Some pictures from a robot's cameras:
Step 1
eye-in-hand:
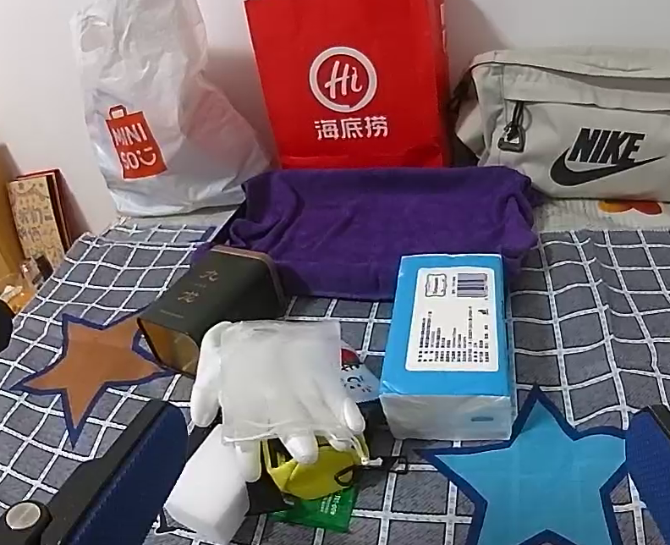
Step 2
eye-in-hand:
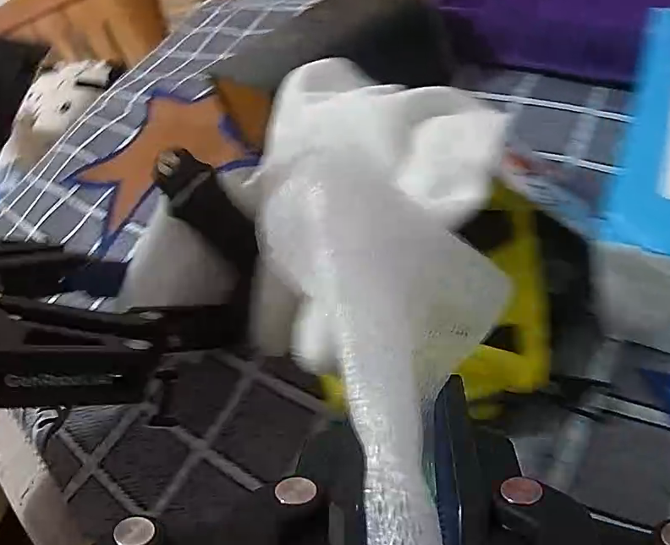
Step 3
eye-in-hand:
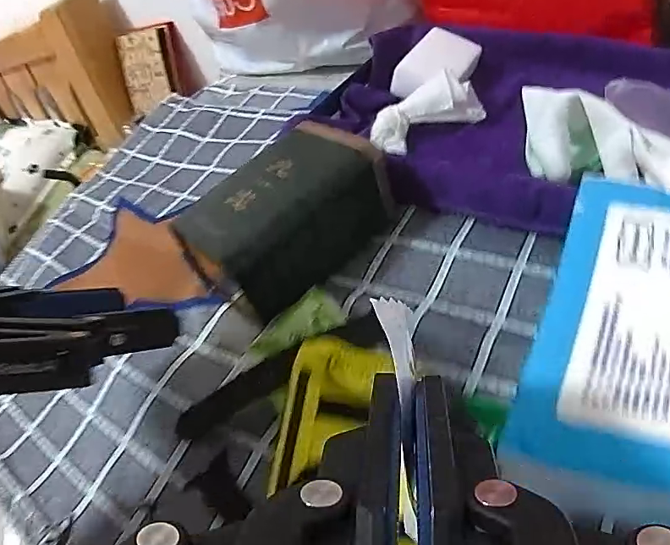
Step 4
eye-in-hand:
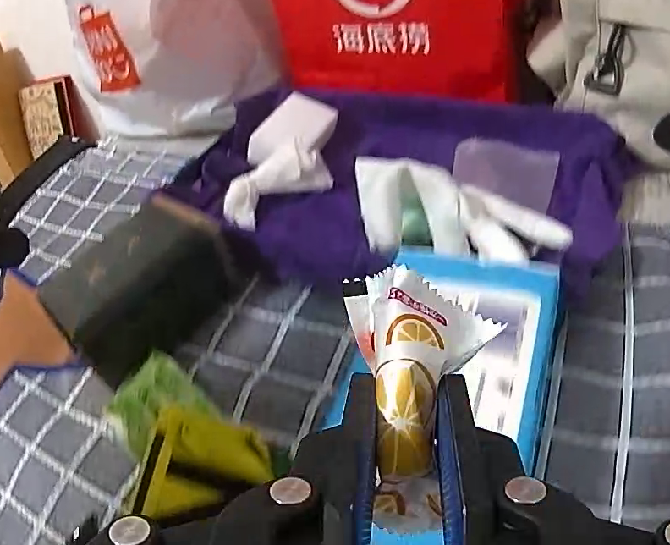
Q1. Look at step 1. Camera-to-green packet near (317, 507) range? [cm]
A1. 33.0

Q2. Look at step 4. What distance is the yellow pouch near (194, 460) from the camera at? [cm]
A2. 23.8

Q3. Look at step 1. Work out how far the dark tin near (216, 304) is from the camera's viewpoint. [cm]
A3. 44.3

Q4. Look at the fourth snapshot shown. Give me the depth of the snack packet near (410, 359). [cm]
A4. 11.4

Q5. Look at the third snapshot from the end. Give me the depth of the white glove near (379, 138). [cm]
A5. 18.3

